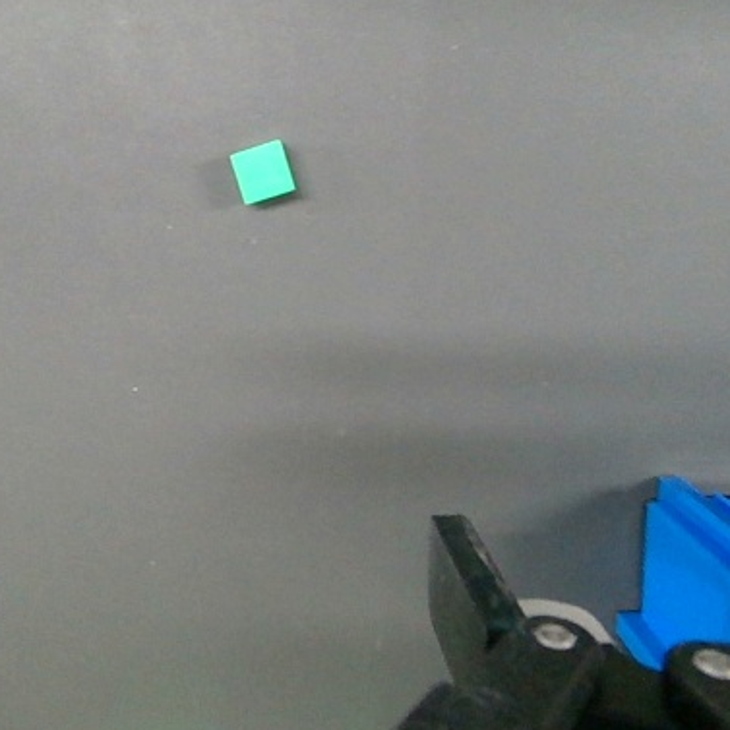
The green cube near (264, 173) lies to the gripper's right.
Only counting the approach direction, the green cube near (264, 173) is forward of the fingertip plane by 0.362 metres.
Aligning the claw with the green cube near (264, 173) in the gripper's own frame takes 0.013 metres to the right and 0.106 metres up.
